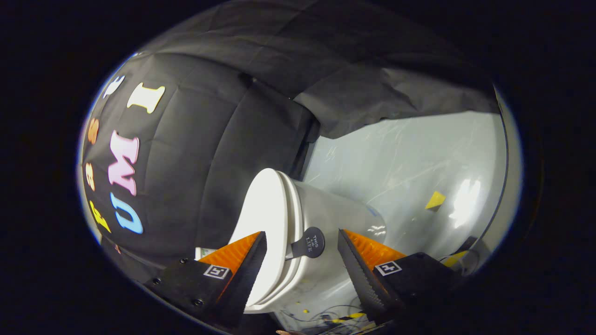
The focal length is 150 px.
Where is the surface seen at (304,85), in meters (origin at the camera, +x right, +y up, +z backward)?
(0.012, 0.489, -0.625)

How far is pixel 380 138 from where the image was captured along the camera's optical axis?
0.51 metres

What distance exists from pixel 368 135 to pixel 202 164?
2.454 ft

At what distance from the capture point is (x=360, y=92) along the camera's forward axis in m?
0.52

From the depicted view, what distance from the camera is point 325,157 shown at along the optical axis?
74.8cm

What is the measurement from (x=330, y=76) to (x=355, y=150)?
385 millimetres

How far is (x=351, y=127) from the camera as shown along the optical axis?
687mm

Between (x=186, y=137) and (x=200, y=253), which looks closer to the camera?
(x=200, y=253)

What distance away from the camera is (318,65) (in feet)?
1.51

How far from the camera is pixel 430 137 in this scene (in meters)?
0.33

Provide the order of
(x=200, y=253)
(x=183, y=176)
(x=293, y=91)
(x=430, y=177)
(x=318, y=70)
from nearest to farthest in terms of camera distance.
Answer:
1. (x=430, y=177)
2. (x=200, y=253)
3. (x=318, y=70)
4. (x=183, y=176)
5. (x=293, y=91)

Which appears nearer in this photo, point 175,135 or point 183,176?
point 175,135

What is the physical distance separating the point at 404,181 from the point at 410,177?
22mm

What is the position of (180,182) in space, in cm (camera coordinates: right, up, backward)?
(-59.1, -4.7, -57.0)

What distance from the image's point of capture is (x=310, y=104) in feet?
2.40

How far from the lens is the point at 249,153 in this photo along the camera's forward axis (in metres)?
0.71

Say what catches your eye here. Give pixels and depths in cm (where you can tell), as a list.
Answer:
- yellow triangle marker (436,201)
- pale glossy floor (409,157): 38.5 cm
- white toilet (326,241)
- toilet lid (265,219)

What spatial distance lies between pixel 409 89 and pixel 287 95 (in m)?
0.61
